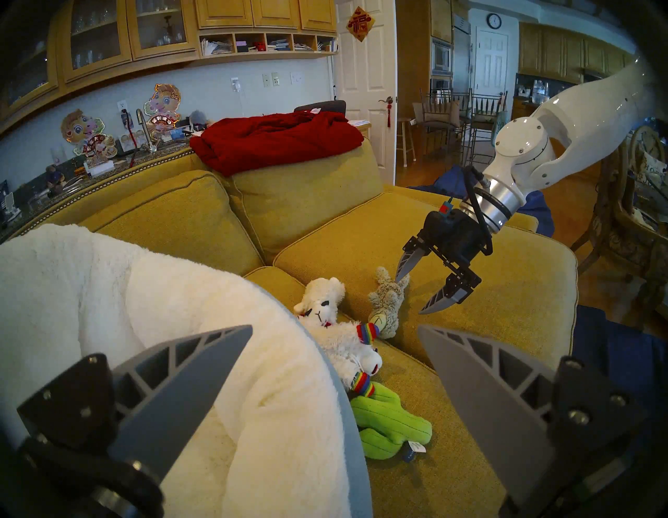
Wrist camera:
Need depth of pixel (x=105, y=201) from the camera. Around 23 in.
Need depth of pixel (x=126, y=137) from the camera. Around 56 in.
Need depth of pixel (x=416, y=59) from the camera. Around 114 in.
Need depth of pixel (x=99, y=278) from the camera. Around 10 in.
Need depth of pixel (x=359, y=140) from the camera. Around 36 in.
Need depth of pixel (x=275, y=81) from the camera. Around 82 in.
